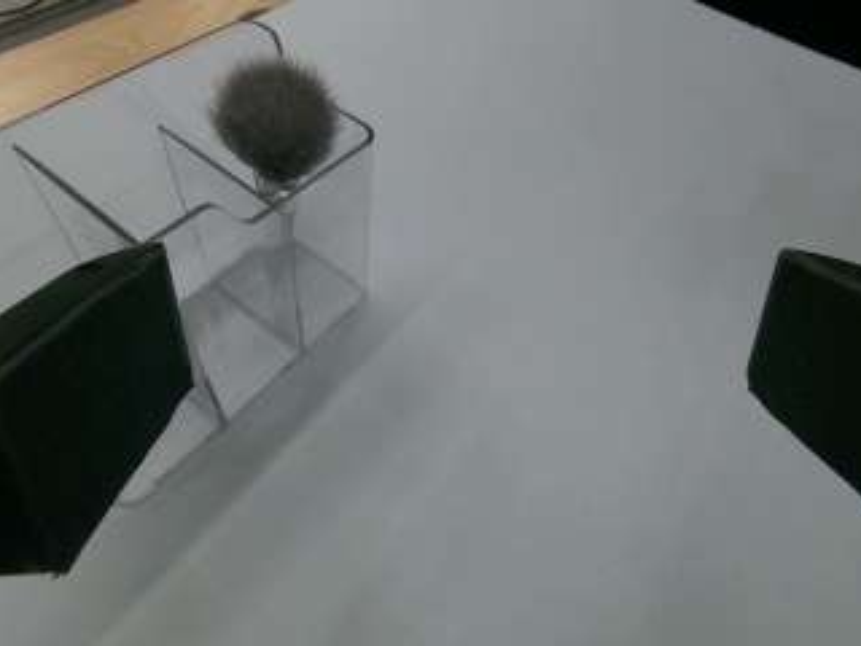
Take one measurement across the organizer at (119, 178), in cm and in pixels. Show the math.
Physical size ~ 11.3 cm
Edge pixels: (40, 114), (277, 375)
Size in pixels = sqrt((277 - 40)**2 + (375 - 114)**2) = 353 px
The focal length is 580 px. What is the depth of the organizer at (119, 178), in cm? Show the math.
Depth = focal length * physical size / size in pixels = 580 * 11.3 / 353 = 18.6 cm
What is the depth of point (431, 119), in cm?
33.5
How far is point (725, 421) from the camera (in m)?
0.238
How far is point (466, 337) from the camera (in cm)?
25.0
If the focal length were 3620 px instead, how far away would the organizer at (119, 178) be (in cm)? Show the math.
Depth = focal length * physical size / size in pixels = 3620 * 11.3 / 353 = 115.9 cm
